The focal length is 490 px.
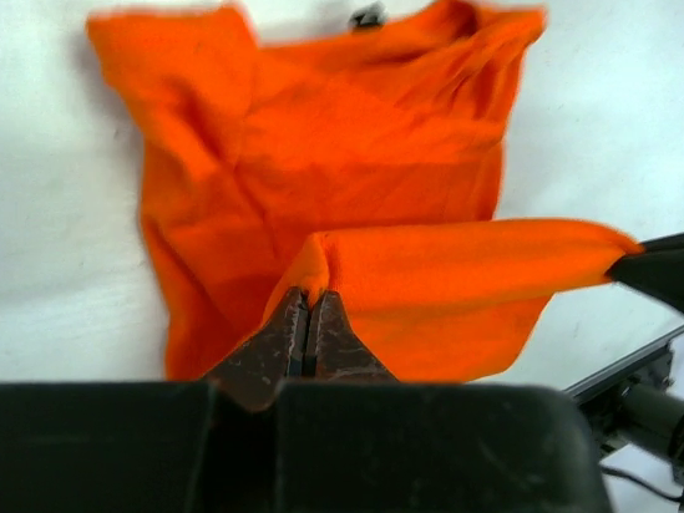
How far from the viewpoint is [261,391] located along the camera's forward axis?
74 millimetres

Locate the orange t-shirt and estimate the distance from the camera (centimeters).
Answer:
(374, 148), 24.8 centimeters

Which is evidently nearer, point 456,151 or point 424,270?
point 424,270

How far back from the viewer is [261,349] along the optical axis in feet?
0.316

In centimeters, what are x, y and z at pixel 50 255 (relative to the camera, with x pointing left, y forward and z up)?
(11.5, 18.9, 0.0)

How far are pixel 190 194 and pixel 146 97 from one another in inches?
1.61

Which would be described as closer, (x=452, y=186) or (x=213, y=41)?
(x=213, y=41)

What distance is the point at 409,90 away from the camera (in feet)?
0.800

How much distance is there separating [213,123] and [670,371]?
60.3cm

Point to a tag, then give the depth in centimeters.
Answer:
(368, 16), 21.5 centimeters

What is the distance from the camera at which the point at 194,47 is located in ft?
0.565

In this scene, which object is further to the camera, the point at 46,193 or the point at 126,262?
the point at 126,262

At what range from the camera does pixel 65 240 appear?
0.191 m

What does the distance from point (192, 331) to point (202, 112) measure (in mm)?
97

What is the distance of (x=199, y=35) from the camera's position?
0.173 m

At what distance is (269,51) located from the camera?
20.3cm

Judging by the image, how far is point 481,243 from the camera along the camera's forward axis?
204 millimetres

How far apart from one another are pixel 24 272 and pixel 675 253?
28.2 centimetres

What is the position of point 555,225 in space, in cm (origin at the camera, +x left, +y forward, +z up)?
(-9.8, 22.6, 1.4)
